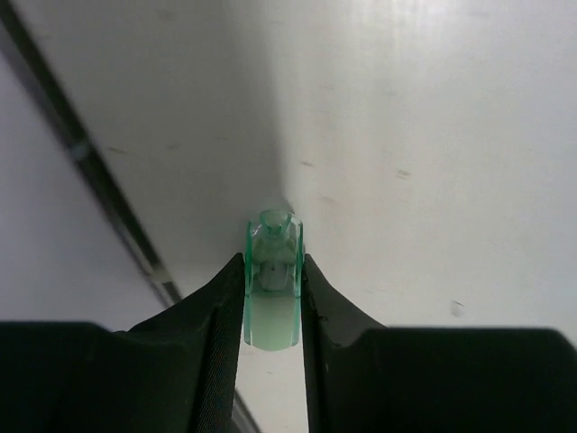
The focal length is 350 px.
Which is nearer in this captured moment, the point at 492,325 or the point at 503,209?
the point at 503,209

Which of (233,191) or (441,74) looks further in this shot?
(233,191)

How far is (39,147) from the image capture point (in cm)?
11.2

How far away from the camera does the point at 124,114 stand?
0.108 m

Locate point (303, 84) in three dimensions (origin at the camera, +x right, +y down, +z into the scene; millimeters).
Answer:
(4, -41, 104)

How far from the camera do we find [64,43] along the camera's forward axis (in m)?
0.094

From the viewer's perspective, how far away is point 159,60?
9.8cm

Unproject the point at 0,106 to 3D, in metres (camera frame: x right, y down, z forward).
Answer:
(-0.085, -0.034, 0.103)

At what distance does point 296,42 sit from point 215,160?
4.6 centimetres

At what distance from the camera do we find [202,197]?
0.425 feet

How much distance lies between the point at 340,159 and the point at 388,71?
0.103 feet

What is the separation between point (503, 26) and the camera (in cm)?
9.6

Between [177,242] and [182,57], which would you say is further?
[177,242]

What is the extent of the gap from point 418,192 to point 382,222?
0.018 metres

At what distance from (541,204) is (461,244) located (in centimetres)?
3.4

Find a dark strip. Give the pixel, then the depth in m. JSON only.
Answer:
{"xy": [89, 171], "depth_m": 0.120}

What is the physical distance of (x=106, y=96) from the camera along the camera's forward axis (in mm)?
104

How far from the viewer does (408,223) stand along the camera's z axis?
0.143 m
